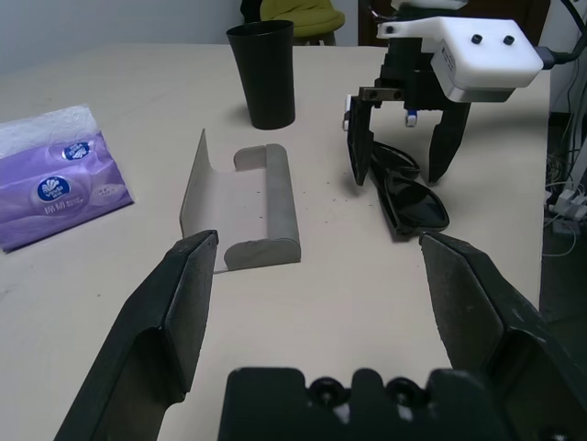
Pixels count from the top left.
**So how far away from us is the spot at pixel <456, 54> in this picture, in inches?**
Its depth is about 7.6in.

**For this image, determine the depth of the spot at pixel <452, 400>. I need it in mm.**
57mm.

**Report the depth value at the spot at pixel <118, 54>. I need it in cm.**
Looks like 98.7cm.

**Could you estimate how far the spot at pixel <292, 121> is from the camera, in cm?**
47.8cm from the camera.

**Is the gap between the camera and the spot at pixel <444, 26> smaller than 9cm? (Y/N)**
N

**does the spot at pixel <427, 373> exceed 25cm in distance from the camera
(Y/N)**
N

